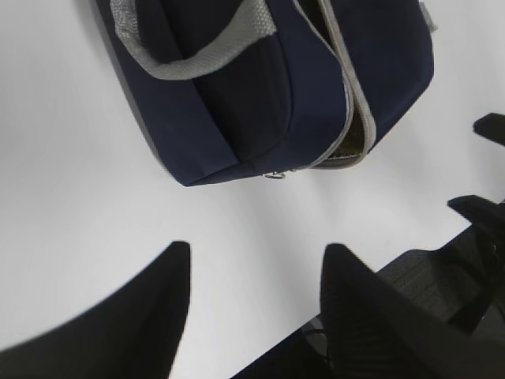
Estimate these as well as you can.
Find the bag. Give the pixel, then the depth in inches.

[237, 103], 8.8 inches

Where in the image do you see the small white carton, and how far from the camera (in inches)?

I don't see a small white carton.

